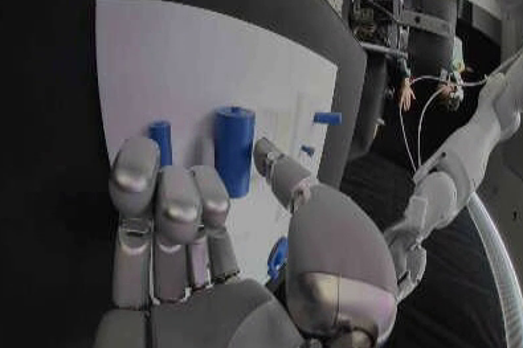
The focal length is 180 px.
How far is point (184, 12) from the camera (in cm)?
9.7
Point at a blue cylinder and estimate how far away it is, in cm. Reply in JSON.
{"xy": [233, 129], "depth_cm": 12.7}
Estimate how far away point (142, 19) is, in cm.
8.1
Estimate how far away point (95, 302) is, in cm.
11.5
